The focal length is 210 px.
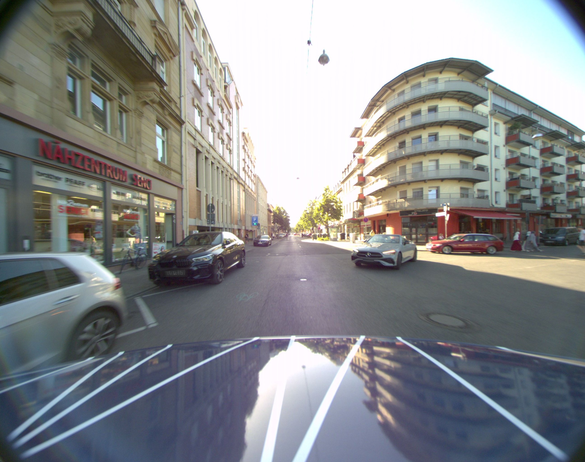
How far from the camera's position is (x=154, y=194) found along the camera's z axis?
10.3 m

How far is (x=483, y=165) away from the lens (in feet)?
78.0

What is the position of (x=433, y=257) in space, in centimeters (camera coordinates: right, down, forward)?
(790, 136, 1159)

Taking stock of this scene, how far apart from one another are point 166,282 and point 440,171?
23918 millimetres

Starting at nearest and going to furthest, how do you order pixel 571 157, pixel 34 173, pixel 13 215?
1. pixel 13 215
2. pixel 34 173
3. pixel 571 157

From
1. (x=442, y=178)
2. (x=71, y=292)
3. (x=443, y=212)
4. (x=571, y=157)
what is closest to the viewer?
(x=71, y=292)

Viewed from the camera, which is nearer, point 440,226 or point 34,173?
point 34,173

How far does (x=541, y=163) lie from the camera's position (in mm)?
30013

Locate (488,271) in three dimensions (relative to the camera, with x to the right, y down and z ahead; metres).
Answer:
(7.51, 1.48, 7.90)

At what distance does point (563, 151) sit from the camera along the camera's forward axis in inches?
1328

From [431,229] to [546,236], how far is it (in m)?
12.3

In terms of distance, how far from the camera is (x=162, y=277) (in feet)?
18.1

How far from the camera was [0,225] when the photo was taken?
5.07 meters

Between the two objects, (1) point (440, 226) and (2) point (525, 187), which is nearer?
(1) point (440, 226)

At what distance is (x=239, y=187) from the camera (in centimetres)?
2826

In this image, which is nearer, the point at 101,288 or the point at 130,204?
the point at 101,288

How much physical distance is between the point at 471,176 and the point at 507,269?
16.1 m

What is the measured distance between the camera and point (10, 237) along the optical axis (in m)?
5.10

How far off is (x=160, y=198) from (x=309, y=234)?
56919mm

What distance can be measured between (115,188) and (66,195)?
1.90 meters

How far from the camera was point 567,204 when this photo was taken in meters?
35.6

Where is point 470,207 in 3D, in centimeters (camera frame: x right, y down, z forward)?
(1838, -272, 2131)

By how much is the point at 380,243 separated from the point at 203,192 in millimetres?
13596
